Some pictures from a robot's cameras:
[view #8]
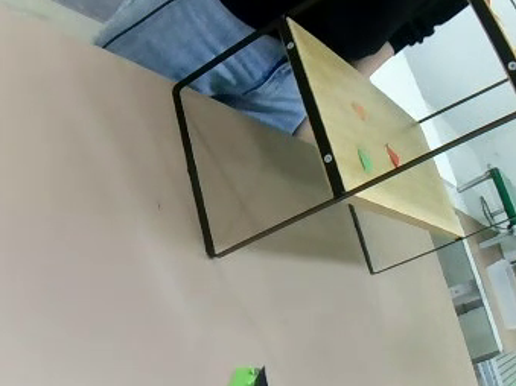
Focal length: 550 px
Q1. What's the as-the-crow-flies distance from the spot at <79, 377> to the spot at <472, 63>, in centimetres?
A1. The distance is about 269.7 cm.

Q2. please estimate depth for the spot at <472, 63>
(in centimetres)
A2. Its depth is about 263.4 cm.

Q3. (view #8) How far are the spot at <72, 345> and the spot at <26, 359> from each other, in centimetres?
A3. The distance is about 4.3 cm.

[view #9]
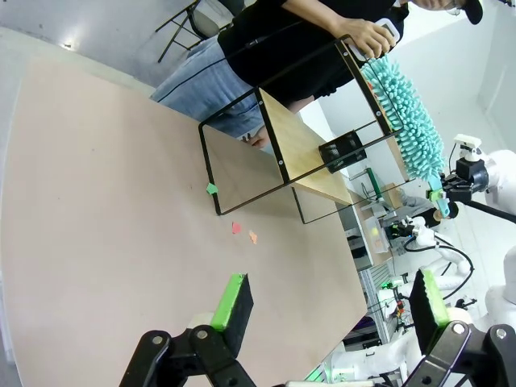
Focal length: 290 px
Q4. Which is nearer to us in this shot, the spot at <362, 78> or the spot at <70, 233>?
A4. The spot at <70, 233> is the nearer one.

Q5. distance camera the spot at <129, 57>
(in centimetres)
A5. The depth is 162.1 cm.

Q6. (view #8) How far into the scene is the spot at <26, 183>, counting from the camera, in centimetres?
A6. Somewhere near 40.6 cm.

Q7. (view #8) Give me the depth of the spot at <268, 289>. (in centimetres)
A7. The camera is 62.7 cm from the spot at <268, 289>.

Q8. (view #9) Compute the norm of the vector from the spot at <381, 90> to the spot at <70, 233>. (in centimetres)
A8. My estimate is 54.0 cm.

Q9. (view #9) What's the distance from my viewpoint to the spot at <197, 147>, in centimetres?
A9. About 59.0 cm.

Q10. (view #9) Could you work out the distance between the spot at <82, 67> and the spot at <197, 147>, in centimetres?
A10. roughly 116.1 cm

